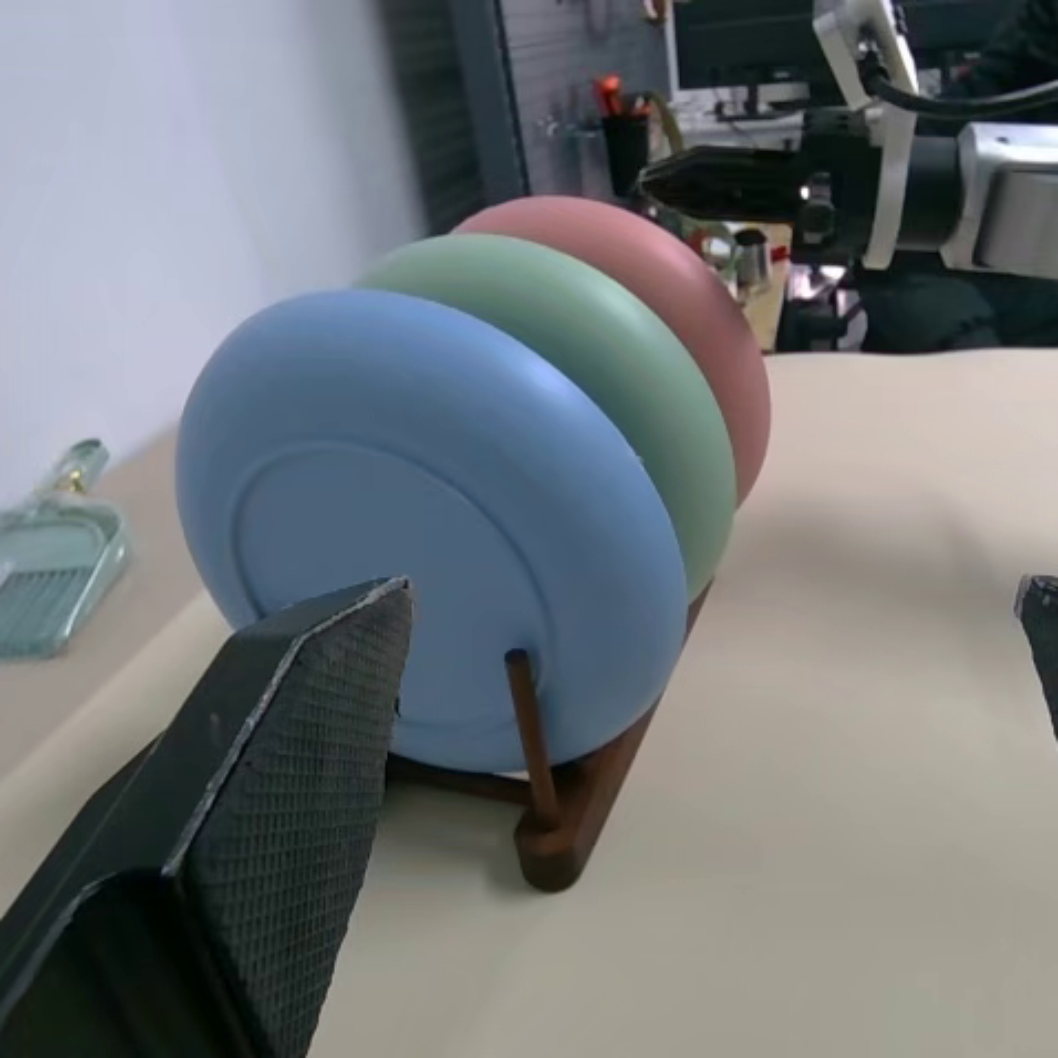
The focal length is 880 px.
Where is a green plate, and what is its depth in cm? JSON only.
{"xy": [534, 293], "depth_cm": 30.1}
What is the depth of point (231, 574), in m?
0.308
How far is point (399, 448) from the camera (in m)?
0.253
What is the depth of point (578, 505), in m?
0.250
